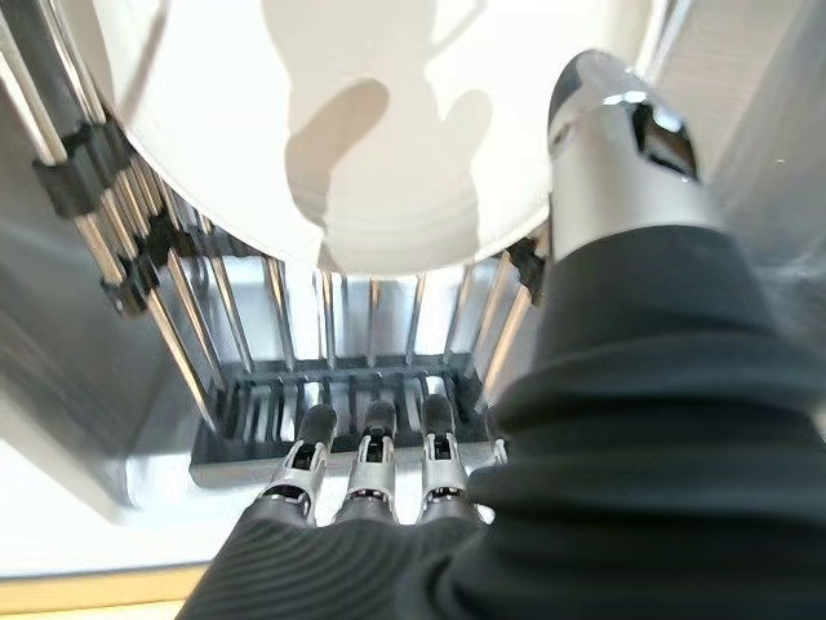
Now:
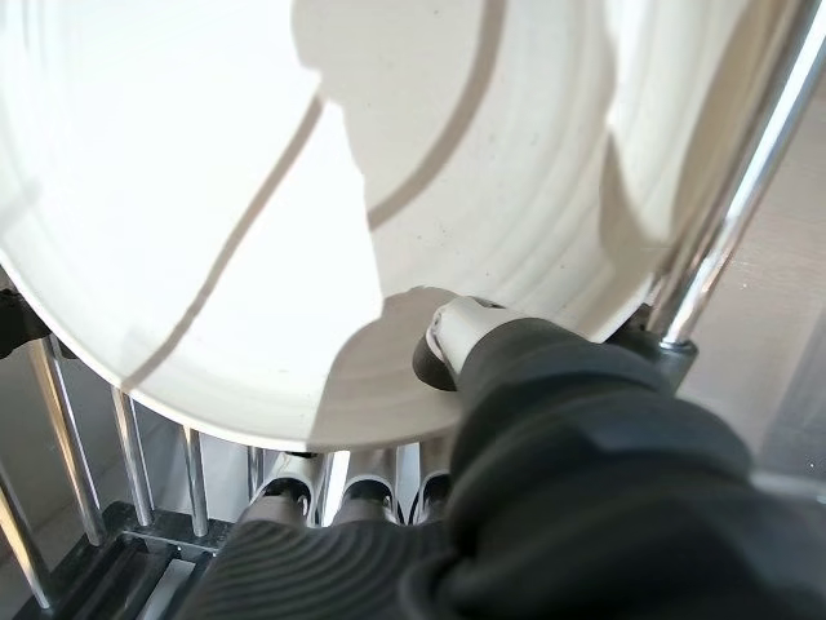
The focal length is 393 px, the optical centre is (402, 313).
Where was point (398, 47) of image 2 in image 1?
out of view
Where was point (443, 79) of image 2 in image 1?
out of view
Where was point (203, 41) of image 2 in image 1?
out of view
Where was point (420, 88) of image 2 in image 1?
out of view
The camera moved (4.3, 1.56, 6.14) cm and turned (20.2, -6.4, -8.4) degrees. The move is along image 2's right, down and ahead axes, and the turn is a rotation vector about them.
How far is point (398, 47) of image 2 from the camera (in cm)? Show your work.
In image 1: out of view, so can't triangulate
Estimated depth ≈ 11.8 cm
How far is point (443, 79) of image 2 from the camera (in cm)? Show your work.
In image 1: out of view, so can't triangulate
Estimated depth ≈ 12.0 cm
